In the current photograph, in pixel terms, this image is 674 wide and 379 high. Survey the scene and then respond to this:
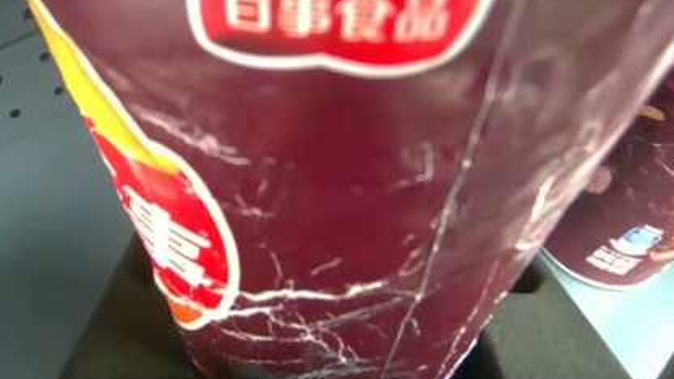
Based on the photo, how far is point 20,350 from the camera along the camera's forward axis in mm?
200

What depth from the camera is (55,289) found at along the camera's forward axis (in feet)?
0.711

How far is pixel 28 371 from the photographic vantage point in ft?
0.647

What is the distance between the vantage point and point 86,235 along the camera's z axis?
0.766 feet

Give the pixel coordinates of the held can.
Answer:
[354, 102]

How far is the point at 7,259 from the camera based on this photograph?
220 millimetres

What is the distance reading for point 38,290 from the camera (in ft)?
0.705

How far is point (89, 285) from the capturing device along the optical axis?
0.220 meters
